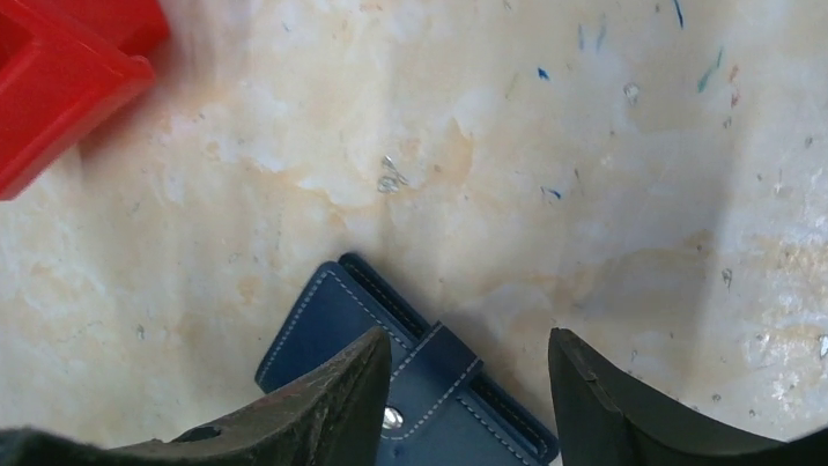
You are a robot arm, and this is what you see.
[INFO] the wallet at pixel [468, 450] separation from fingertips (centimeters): 4
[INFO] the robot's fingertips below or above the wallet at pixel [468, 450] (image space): above
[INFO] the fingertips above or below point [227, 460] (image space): above
